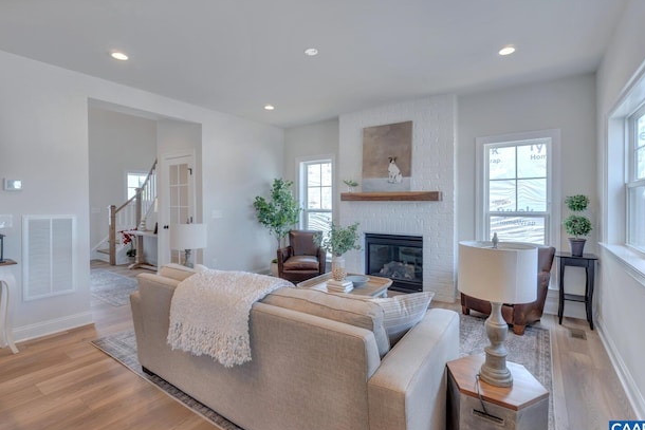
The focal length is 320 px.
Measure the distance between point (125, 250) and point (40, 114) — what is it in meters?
4.44

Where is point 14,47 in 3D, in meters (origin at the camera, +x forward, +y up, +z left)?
(2.93, 1.51, 2.78)

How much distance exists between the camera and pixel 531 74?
11.9ft

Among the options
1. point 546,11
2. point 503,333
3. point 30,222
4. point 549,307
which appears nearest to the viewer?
point 503,333

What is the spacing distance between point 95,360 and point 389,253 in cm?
369

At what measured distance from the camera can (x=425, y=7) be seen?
2.40 metres

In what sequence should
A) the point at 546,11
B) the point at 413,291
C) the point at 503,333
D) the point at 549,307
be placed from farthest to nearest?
the point at 413,291 > the point at 549,307 > the point at 546,11 > the point at 503,333

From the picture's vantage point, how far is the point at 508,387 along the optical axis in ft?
4.49

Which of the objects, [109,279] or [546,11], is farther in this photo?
[109,279]

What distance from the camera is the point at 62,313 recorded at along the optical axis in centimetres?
333

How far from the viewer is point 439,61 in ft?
10.8

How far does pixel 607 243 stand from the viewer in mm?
3059

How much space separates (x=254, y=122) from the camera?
5.64 metres

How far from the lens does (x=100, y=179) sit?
8047mm

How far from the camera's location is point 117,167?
8.36 meters

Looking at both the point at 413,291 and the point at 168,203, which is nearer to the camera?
the point at 413,291

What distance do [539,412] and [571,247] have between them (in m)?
2.79

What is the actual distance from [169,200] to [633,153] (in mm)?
5836

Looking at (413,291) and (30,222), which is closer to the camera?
(30,222)

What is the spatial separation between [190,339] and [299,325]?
76 cm

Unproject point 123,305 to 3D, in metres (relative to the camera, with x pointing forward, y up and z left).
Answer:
(4.07, -1.15, 2.52)

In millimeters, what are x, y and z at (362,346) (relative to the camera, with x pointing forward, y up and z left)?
(1258, -511, -155)

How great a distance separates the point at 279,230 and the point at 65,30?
3.76 m
